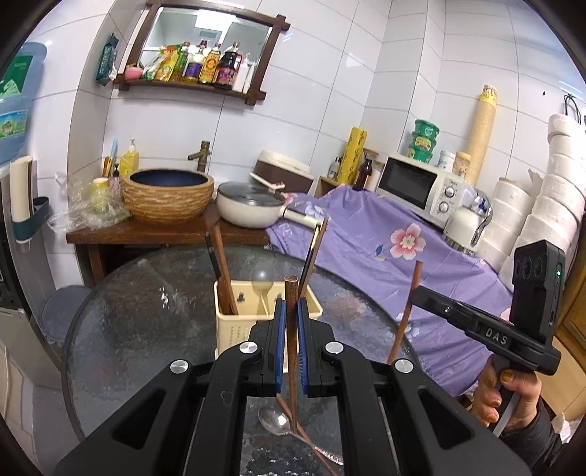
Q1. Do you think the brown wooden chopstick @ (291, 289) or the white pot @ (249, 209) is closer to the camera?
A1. brown wooden chopstick

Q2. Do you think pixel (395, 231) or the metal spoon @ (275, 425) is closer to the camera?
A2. metal spoon @ (275, 425)

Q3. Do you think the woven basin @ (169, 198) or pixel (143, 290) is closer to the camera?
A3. pixel (143, 290)

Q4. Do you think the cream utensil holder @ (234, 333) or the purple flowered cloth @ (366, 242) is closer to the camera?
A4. cream utensil holder

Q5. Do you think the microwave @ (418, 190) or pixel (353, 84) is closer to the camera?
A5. microwave @ (418, 190)

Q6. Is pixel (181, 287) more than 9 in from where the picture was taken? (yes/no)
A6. yes

